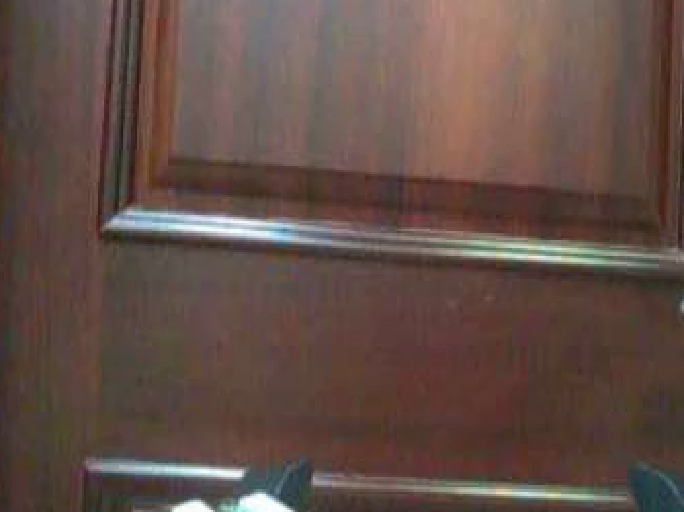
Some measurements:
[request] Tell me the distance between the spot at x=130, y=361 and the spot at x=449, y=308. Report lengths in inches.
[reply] Roughly 9.1 in in a straight line.
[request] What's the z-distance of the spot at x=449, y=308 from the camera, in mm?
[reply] That's 479 mm.
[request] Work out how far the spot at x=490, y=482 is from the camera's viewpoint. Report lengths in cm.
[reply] The camera is 47.2 cm from the spot at x=490, y=482.
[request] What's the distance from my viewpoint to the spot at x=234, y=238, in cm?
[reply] About 49.6 cm.
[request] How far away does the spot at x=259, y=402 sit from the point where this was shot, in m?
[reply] Looks like 0.491 m.
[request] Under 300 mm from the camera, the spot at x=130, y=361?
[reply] nope
